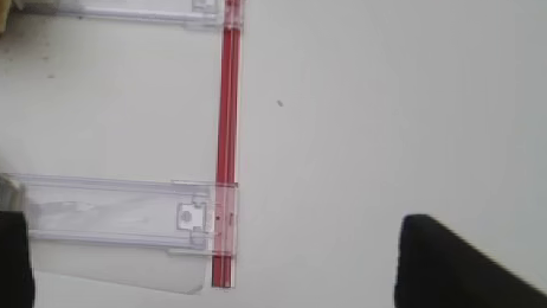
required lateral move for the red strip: right
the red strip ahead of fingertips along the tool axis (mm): 242
